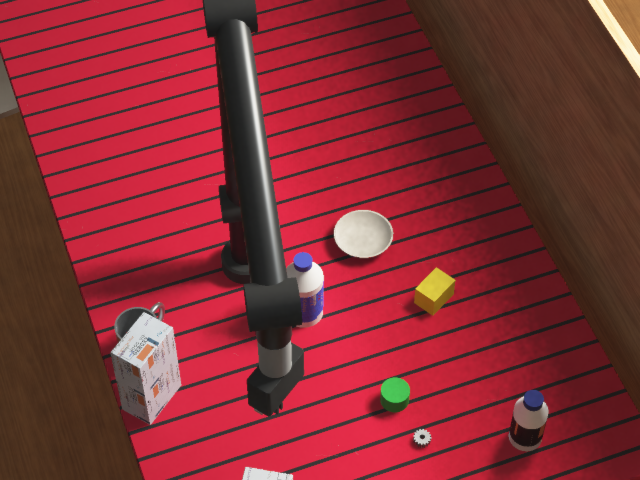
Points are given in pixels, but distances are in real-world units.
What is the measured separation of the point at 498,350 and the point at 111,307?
2.119ft

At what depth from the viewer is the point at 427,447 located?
7.745 feet

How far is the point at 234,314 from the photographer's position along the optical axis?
2.509 m

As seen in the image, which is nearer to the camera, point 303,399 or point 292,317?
point 292,317

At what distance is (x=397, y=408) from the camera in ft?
7.834

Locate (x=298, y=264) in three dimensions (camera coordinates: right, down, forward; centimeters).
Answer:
(-3.4, 3.9, 238.7)

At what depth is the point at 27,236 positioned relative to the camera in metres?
3.452

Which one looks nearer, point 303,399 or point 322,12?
point 303,399

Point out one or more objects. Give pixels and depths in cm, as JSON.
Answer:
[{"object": "cylinder", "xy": [395, 394], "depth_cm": 238.2}, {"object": "block", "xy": [434, 291], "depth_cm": 248.5}]

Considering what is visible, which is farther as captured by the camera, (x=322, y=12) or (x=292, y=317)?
(x=322, y=12)

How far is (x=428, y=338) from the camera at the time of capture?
97.65 inches

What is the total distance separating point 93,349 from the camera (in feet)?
10.733

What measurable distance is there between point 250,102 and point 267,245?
19.6cm

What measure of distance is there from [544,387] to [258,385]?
0.583 meters

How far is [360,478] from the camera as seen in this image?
7.641 feet

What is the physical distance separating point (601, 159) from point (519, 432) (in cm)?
45.2

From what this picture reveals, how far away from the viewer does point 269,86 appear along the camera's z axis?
2.809m

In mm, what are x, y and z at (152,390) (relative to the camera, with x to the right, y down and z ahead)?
(-259, 232, 2328)
